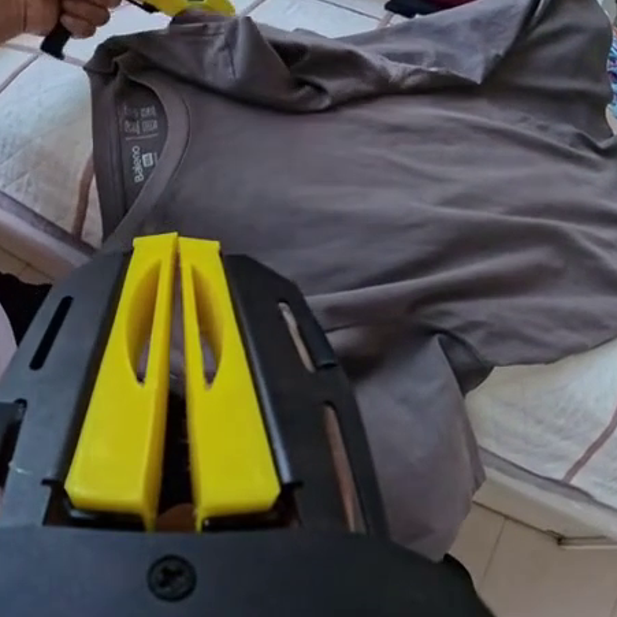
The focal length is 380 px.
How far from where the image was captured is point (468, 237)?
339 millimetres

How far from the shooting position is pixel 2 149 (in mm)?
324

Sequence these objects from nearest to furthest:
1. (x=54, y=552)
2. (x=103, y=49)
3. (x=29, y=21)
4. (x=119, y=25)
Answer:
(x=54, y=552) < (x=29, y=21) < (x=103, y=49) < (x=119, y=25)

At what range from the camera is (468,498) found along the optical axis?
0.294 m

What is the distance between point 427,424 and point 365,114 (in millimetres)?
313

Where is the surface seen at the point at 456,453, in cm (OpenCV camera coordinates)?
(11.9, 10.9, 28.6)

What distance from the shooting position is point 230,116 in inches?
13.76

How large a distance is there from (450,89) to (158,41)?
14.62 inches

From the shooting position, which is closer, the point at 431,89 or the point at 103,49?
the point at 103,49

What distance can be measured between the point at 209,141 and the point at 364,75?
0.206 m

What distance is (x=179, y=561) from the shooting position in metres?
0.046

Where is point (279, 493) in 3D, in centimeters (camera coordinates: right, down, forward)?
(-0.4, 3.3, 6.5)

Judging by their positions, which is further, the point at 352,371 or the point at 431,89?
the point at 431,89

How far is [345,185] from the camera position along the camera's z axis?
341mm

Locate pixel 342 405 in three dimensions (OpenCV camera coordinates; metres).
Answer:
(0.008, 0.020, 0.081)

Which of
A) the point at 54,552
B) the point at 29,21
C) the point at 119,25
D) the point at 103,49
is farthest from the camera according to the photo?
the point at 119,25

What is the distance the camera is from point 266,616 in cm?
4.4

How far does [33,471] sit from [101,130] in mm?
375

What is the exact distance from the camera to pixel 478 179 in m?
0.390

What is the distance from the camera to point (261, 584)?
0.153 ft

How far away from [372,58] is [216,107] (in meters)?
0.203

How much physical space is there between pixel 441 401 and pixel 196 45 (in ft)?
1.314

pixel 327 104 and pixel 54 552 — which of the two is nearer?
pixel 54 552
